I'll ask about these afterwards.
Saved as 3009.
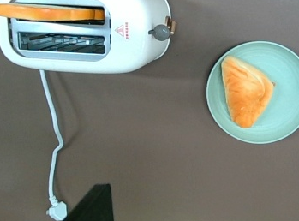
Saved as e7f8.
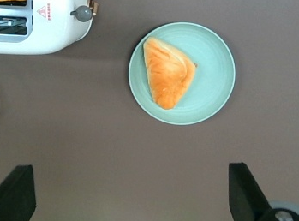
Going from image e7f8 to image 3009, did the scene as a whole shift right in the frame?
yes

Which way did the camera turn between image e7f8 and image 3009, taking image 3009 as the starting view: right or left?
right

